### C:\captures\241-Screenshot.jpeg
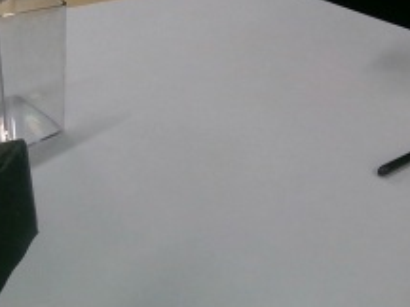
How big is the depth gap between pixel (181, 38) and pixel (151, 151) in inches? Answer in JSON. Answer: {"value_in": 6.0}
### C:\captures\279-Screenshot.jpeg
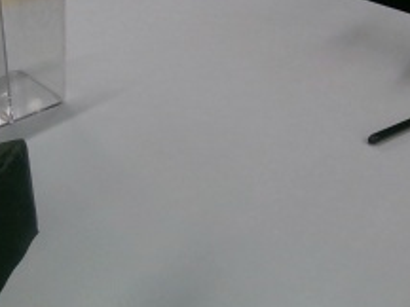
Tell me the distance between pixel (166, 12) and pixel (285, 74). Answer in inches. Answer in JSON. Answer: {"value_in": 6.2}
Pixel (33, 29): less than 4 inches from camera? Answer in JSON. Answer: {"value": false}
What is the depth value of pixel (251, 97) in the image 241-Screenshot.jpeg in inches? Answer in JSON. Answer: {"value_in": 14.0}
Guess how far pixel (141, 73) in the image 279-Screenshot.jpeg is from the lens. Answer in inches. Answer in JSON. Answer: {"value_in": 13.0}
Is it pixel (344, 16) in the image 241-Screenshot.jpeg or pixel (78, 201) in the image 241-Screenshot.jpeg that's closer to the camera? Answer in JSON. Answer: {"value": "pixel (78, 201) in the image 241-Screenshot.jpeg"}
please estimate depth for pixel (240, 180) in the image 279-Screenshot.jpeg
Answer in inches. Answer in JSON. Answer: {"value_in": 9.9}
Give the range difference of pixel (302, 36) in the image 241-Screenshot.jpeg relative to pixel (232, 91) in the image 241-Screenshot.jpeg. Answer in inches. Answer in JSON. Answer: {"value_in": 5.5}
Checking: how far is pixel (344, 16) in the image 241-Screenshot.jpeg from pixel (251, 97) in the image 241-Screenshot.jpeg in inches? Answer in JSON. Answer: {"value_in": 12.9}
